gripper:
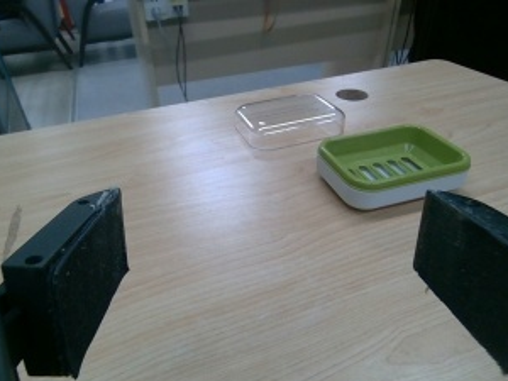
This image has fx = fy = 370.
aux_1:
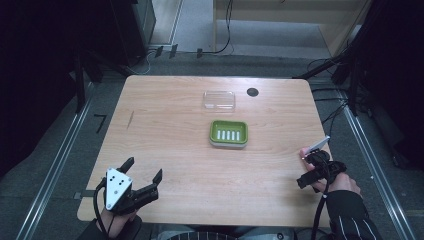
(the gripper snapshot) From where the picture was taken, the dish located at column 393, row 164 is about 39 cm away.
